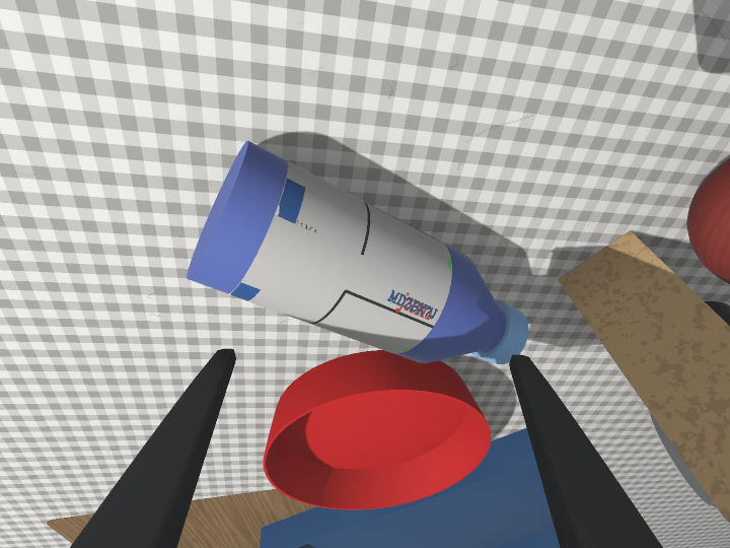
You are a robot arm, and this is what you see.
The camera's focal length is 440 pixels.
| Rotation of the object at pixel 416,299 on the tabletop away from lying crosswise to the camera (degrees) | 33 deg |
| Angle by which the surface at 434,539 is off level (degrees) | 0 deg |
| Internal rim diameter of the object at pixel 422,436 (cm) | 14.2 cm |
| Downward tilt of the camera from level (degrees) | 50 deg |
